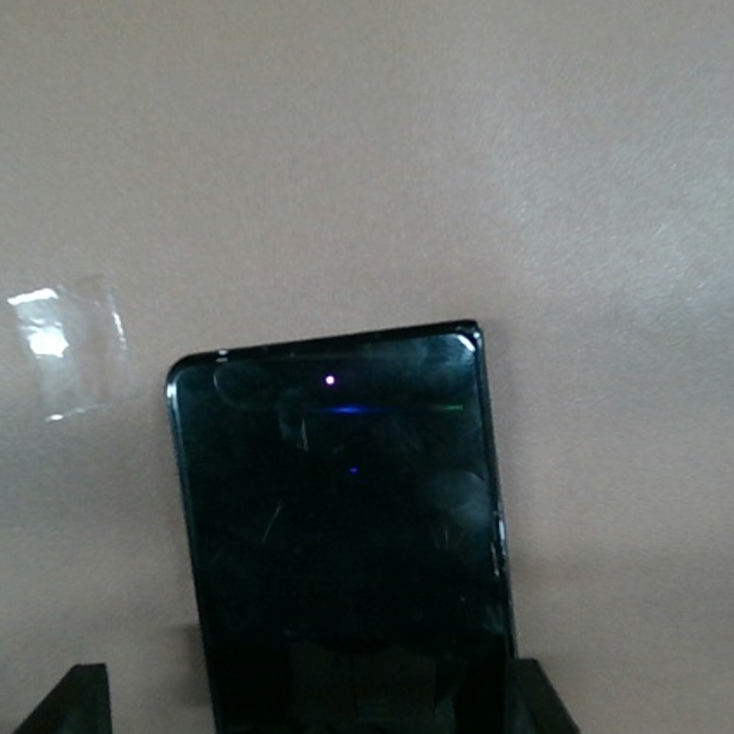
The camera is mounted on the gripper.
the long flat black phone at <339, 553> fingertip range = 38 mm
